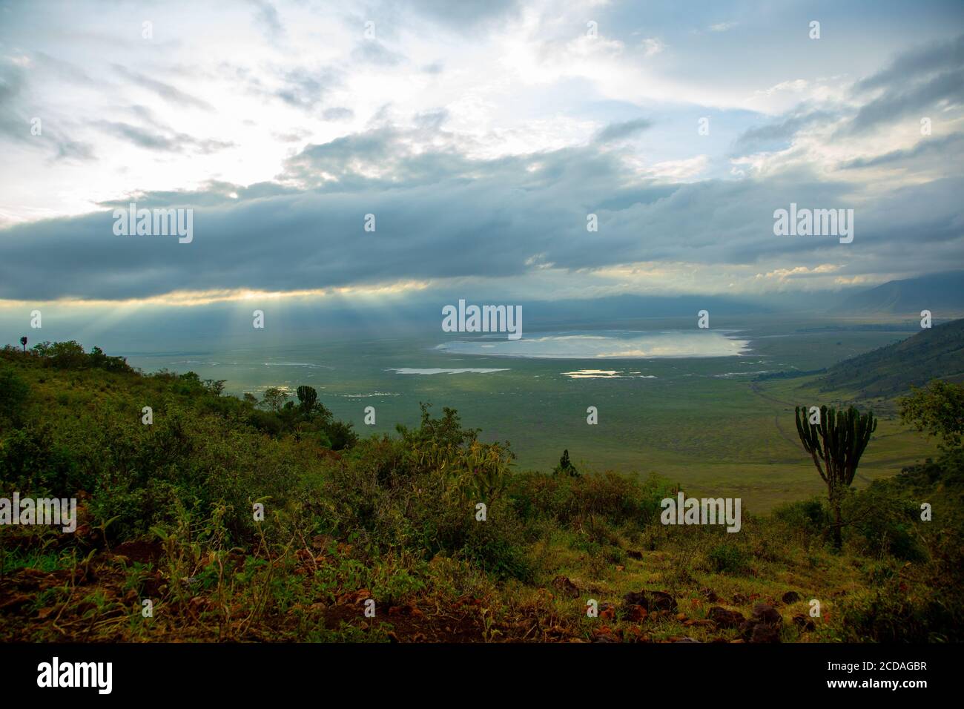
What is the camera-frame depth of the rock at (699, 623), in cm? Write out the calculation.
Opposite edges: (683, 622), (714, 623)
Actual size parallel to the image plane ≈ 29.1 cm
Apparent size = √((714 − 683)² + (623 − 622)²) = 31 px
Focal length ≈ 510 px
Depth = focal length × actual size / apparent size = 510 × 29.1 / 31 = 478.7 cm
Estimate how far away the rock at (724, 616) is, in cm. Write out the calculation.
Opposite edges: (707, 613), (744, 622)
Actual size parallel to the image plane ≈ 36.4 cm
Apparent size = √((744 − 707)² + (622 − 613)²) = 38 px
Depth = focal length × actual size / apparent size = 510 × 36.4 / 38 = 488.5 cm
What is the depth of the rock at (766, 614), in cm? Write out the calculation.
Opposite edges: (752, 612), (782, 618)
Actual size parallel to the image plane ≈ 28.9 cm
Apparent size = √((782 − 752)² + (618 − 612)²) = 31 px
Depth = focal length × actual size / apparent size = 510 × 28.9 / 31 = 475.5 cm
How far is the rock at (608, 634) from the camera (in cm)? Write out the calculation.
Opposite edges: (593, 633), (621, 635)
Actual size parallel to the image plane ≈ 22.4 cm
Apparent size = √((621 − 593)² + (635 − 633)²) = 28 px
Depth = focal length × actual size / apparent size = 510 × 22.4 / 28 = 408.0 cm
